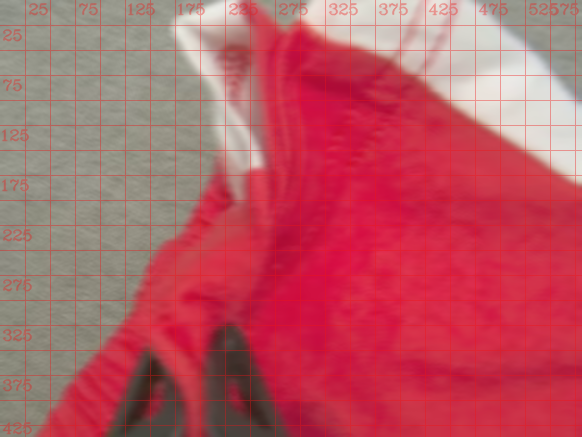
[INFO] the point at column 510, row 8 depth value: 0.214 metres
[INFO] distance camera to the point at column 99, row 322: 0.163 metres
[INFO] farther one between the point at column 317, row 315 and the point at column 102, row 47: the point at column 102, row 47
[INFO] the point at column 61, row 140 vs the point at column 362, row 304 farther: the point at column 61, row 140
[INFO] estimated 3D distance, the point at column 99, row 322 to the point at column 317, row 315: 0.061 metres
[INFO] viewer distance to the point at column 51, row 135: 0.182 metres
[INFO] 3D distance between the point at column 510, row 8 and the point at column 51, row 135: 0.152 metres
